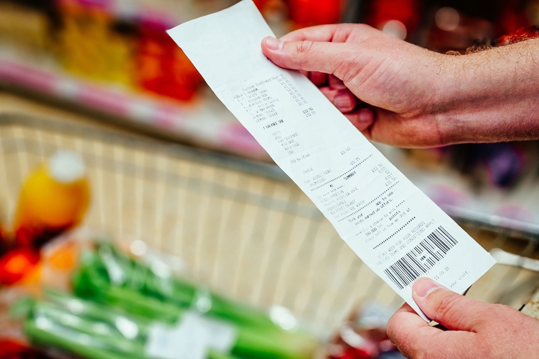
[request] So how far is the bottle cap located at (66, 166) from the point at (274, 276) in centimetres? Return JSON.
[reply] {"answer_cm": 32.6}
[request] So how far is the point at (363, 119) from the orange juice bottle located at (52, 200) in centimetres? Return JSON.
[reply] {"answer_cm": 39.1}
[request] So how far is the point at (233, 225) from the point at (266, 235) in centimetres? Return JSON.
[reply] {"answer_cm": 5.6}
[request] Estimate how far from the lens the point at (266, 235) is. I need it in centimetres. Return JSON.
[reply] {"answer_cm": 90.2}
